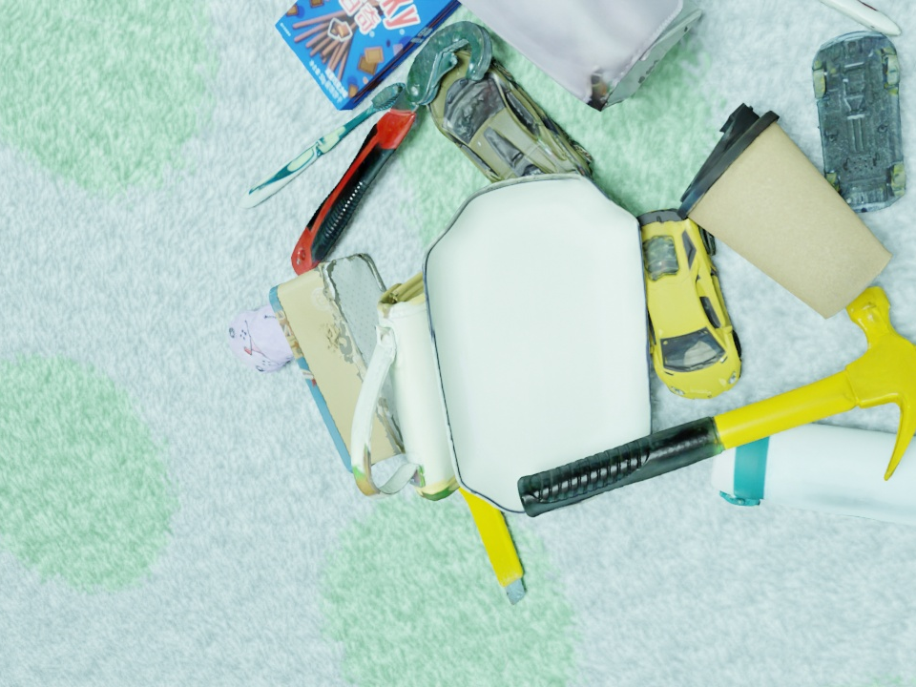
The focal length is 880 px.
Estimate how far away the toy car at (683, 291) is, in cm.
66.1
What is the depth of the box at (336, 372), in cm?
72.8
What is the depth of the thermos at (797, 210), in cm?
59.3
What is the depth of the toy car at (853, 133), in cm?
59.3
